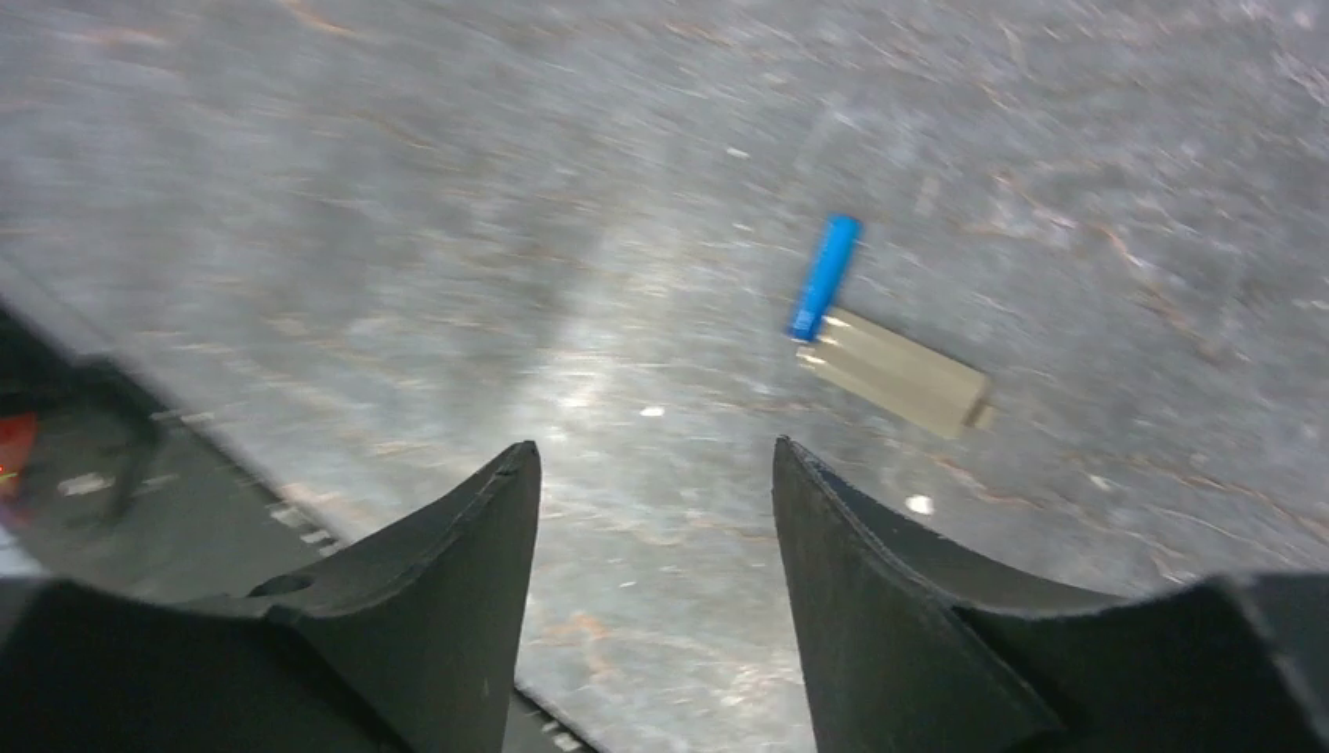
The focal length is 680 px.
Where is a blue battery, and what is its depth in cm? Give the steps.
Pixel: (842, 226)
Edge pixels: (802, 339), (847, 217)
Size in the image = √((847 - 802)² + (339 - 217)²) = 130 px
Real size ≈ 4.3 cm
Distance = focal length · real size / size in the image = 680 · 4.3 / 130 = 22.5 cm
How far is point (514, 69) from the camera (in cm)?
25.5
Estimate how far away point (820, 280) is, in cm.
22.5
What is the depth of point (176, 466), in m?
0.30
